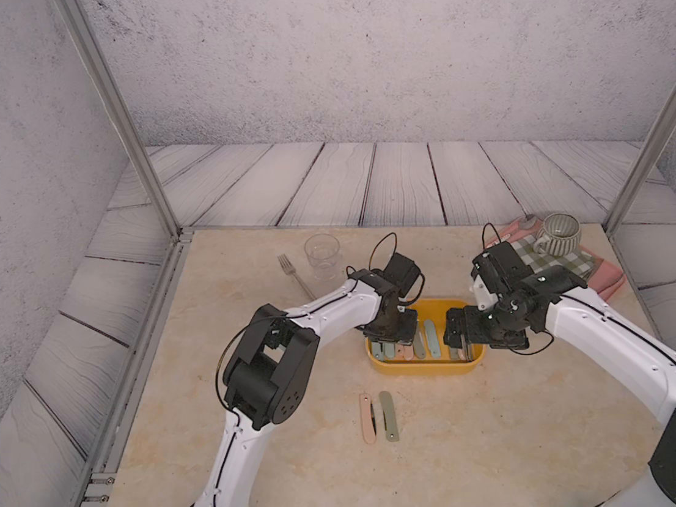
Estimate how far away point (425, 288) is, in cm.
86.2
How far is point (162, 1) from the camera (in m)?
0.849
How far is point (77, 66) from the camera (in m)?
0.891
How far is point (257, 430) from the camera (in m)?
0.581
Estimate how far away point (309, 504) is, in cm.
80.2
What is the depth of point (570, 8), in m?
0.862
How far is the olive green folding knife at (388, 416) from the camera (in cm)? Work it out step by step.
Edges: (383, 391), (394, 441)
Actual size ≈ 9.8 cm
Size in pixels = √((394 - 383)² + (441 - 391)²) = 51 px
Focal length ≈ 460 px
Depth = focal length · actual size / size in pixels = 460 · 9.8 / 51 = 88.4 cm
